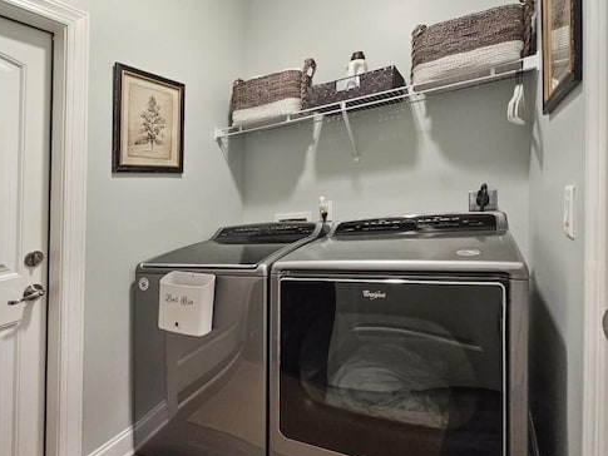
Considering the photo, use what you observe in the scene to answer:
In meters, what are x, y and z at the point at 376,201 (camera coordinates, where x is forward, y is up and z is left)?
(1.96, 0.15, -0.42)

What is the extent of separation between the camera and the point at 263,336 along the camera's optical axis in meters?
1.24

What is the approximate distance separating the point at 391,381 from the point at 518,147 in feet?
4.25

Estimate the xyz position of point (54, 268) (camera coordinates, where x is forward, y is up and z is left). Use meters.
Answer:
(1.30, -0.17, 1.02)

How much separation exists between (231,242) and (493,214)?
4.26ft

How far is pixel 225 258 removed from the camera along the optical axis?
1.45m

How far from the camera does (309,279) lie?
3.90 feet

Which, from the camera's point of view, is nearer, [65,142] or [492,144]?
[65,142]

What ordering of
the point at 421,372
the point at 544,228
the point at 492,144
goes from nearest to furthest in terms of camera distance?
the point at 421,372 < the point at 544,228 < the point at 492,144

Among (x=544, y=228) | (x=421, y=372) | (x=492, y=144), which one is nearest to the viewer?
(x=421, y=372)

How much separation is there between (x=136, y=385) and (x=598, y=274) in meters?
1.76

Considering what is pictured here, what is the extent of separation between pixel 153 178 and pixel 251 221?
794 mm

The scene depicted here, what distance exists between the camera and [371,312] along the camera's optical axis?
1.09 metres

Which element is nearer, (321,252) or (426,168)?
(321,252)

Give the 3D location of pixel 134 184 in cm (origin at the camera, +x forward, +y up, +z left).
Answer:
(159, 21, 83)

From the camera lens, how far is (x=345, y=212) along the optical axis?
80.3 inches

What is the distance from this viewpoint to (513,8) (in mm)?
1445

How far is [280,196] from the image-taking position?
2.25 metres

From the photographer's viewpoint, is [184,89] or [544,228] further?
[184,89]

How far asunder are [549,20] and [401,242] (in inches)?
34.8

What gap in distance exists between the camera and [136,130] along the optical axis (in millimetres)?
1590

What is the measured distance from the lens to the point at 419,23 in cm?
186

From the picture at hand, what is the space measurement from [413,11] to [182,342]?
2.06m
